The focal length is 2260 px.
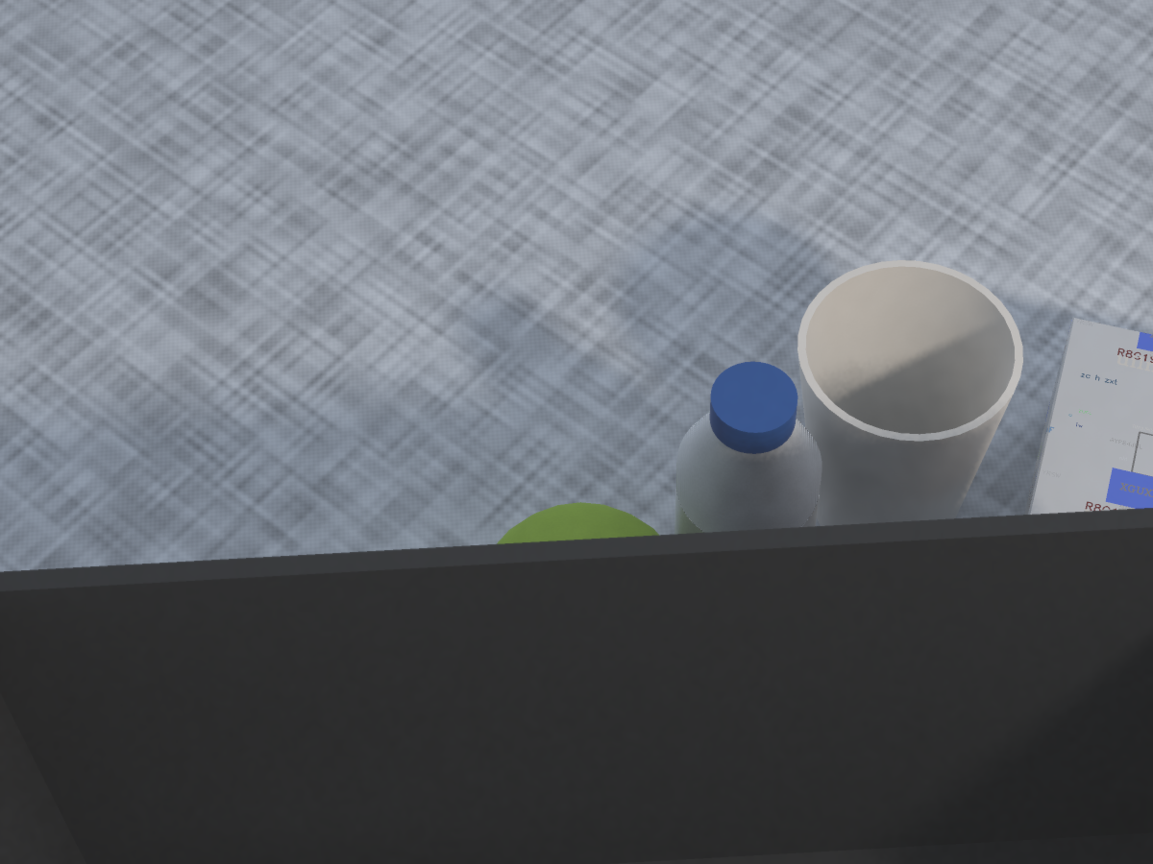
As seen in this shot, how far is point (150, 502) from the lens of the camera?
0.921 m

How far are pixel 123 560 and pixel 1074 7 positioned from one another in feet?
1.682

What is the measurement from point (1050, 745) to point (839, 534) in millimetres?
161

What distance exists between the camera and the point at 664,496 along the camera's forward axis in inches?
36.10

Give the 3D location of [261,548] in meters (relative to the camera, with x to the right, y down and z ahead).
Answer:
(-0.126, 0.047, 0.907)

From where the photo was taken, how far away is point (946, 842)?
2.704 ft

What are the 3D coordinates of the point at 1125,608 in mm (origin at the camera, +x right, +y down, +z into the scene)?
(167, 54, 685)

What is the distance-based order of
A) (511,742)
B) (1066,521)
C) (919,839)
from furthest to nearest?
(919,839) > (511,742) > (1066,521)

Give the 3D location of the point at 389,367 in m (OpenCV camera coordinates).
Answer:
(-0.079, -0.027, 0.957)

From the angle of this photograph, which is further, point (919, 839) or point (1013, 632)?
point (919, 839)

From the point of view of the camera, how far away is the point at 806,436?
2.634ft

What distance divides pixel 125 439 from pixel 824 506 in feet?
0.956

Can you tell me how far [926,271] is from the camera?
0.848 metres

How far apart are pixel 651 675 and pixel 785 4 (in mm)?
466

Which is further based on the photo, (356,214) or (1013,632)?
(356,214)

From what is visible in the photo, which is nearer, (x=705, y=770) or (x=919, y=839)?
(x=705, y=770)

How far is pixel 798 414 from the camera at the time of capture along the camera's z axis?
0.938 meters

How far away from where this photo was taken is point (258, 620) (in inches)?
26.17

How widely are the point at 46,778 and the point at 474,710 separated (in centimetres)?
14.6

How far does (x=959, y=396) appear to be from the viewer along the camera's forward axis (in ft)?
2.893

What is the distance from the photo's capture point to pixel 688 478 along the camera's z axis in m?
0.803

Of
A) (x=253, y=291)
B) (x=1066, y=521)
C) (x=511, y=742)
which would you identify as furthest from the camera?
(x=253, y=291)

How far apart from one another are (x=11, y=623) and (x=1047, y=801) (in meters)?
0.368
